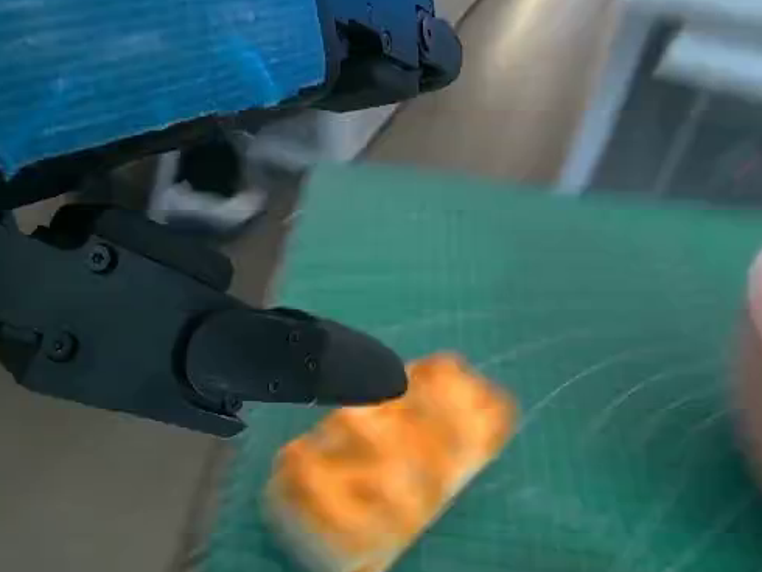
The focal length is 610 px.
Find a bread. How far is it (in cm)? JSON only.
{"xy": [358, 485], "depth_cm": 21.8}
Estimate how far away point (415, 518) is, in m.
0.218
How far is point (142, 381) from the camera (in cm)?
8.5
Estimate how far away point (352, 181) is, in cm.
45.2
